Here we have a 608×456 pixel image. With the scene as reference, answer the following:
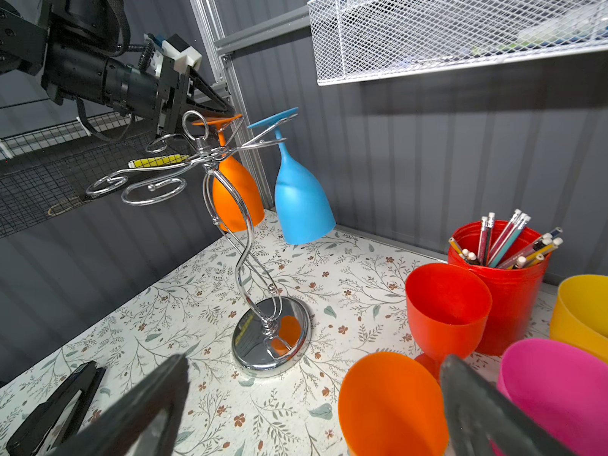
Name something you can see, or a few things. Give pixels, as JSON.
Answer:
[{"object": "hanging orange plastic wine glass", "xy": [250, 189]}, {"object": "chrome wire rack", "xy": [250, 347]}]

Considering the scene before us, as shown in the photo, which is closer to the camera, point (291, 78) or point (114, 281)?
point (291, 78)

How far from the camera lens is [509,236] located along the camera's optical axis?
0.340 m

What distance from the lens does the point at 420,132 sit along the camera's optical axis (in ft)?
1.552

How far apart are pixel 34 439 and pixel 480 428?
1.822 feet

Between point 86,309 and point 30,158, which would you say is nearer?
point 30,158

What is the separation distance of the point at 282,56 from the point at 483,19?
1.469 feet

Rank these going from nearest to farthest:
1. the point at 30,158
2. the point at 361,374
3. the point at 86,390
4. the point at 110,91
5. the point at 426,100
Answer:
the point at 361,374 < the point at 110,91 < the point at 426,100 < the point at 86,390 < the point at 30,158

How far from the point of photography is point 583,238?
385 mm

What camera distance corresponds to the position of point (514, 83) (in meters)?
0.350

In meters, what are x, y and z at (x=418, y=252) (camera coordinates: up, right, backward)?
(-0.051, 0.257, -0.564)

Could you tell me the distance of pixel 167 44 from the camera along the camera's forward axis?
0.357 m

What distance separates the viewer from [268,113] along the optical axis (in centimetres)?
72.7

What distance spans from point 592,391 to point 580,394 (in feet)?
0.035

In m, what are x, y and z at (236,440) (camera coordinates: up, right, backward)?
(-0.272, -0.092, -0.359)

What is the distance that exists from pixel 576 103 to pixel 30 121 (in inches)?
35.64

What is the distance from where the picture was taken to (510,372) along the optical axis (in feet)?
0.710

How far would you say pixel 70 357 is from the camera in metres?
0.555
